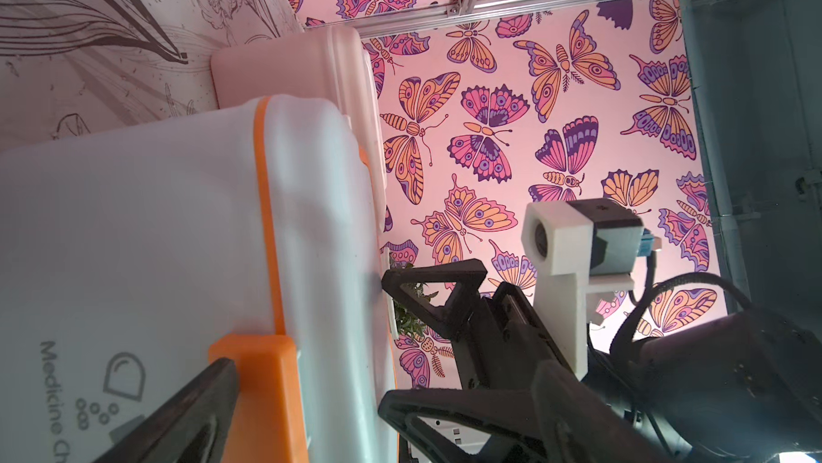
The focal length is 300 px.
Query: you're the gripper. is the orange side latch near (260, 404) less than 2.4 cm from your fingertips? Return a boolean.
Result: False
